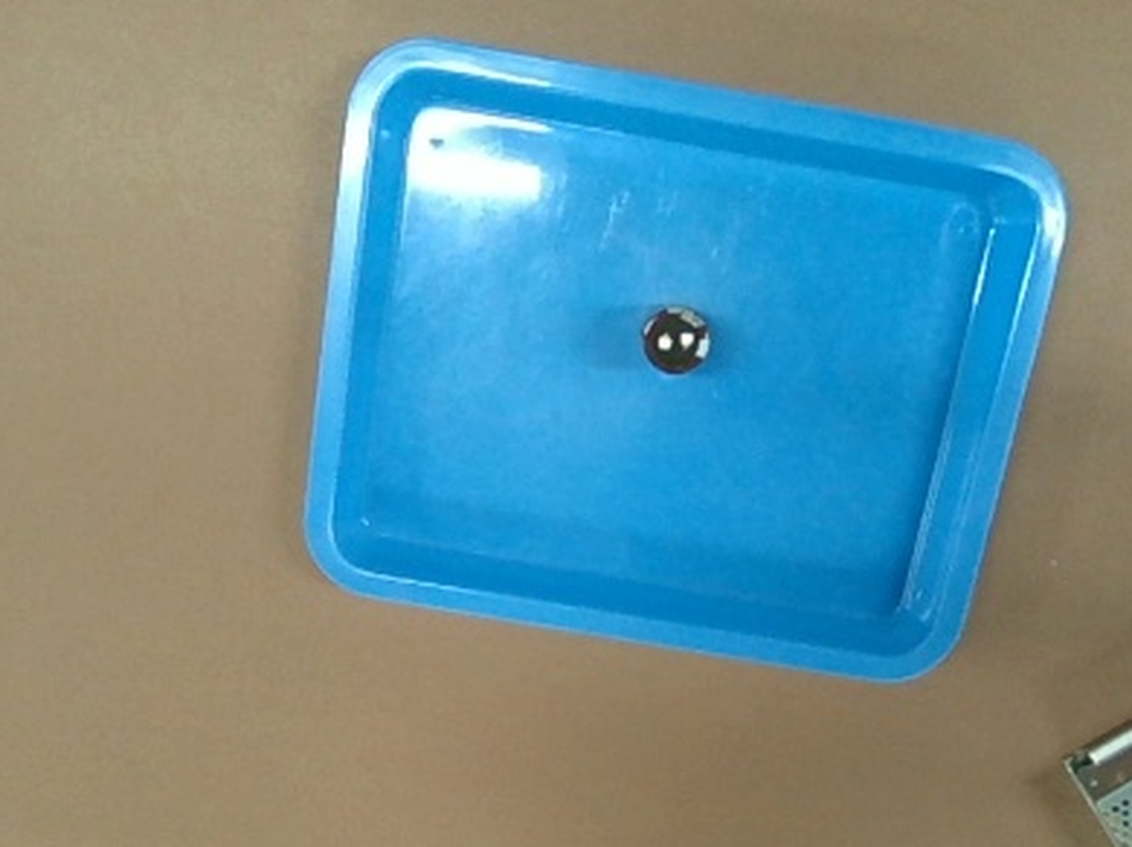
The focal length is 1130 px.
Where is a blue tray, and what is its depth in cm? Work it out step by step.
Position in the image: (436, 538)
Endpoints: (325, 306), (1018, 421)
Size in pixels = sqrt((1018 - 325)^2 + (421 - 306)^2) = 702 px
Actual size: about 33.5 cm
Distance from the camera = focal length * actual size / size in pixels = 1130 * 33.5 / 702 = 53.9 cm
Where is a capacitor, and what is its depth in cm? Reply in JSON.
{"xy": [677, 337], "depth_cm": 50.6}
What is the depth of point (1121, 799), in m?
0.592
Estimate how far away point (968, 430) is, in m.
0.553
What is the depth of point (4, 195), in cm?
54.5
